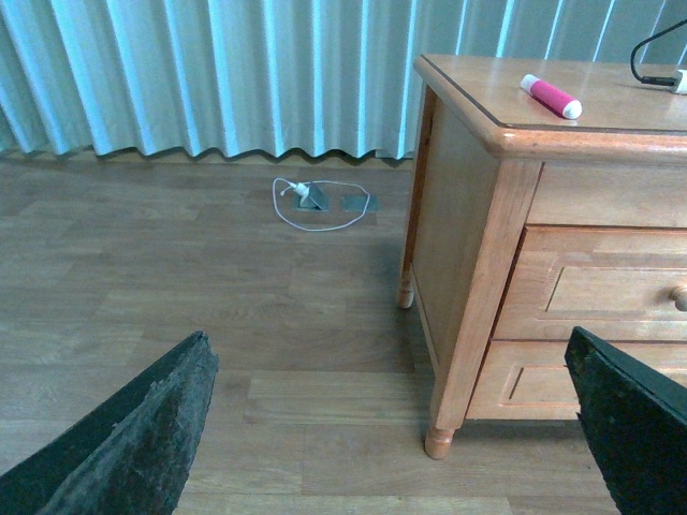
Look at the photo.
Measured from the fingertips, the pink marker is 35.2 cm away.
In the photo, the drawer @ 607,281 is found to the right of the gripper.
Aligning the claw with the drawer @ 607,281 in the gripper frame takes 26.5 cm right and 17.0 cm down.
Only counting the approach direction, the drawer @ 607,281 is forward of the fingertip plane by 29.4 cm.
